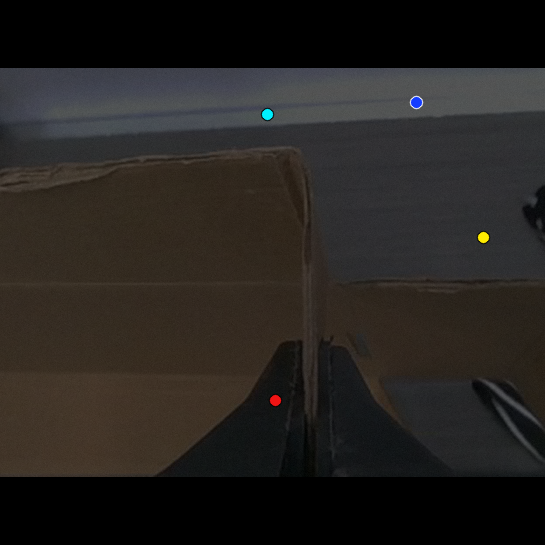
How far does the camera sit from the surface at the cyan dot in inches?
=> 20.5 in.
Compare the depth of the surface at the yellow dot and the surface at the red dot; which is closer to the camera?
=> The surface at the red dot.
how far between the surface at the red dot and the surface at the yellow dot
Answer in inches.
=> 14.5 in.
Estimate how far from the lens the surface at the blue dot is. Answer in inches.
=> 19.8 in.
